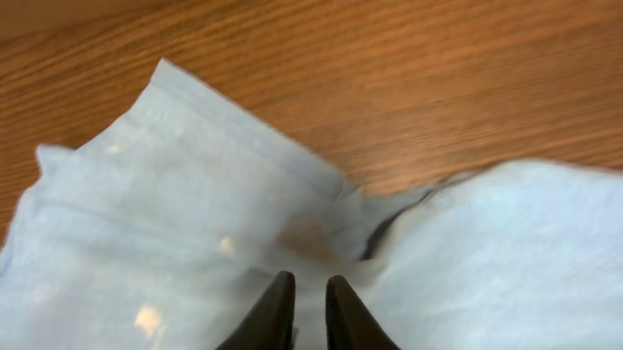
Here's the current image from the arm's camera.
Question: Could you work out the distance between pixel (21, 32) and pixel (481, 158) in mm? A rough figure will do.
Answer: Around 294 millimetres.

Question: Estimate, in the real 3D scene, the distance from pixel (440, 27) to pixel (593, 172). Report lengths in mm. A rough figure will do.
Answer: Around 109 millimetres.

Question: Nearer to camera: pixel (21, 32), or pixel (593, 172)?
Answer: Pixel (593, 172).

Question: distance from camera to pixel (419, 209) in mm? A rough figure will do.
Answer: Around 164 millimetres.

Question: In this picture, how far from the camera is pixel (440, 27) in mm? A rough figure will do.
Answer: Around 179 millimetres.

